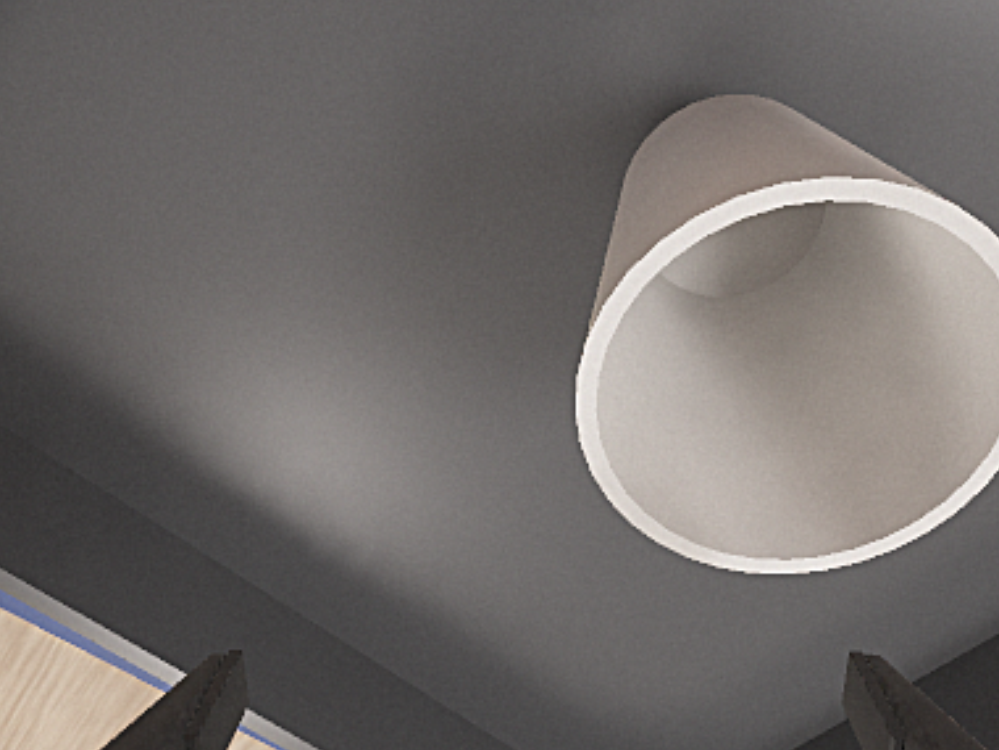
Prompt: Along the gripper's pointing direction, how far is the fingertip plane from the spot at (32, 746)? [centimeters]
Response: 15.0

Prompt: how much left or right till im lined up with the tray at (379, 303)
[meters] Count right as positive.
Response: -0.039

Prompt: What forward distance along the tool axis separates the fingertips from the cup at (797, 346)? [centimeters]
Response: 8.0

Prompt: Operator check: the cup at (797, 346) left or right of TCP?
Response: right

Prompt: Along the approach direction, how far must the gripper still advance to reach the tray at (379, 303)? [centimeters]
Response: 11.0

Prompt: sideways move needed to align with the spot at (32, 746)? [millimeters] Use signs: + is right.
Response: -173

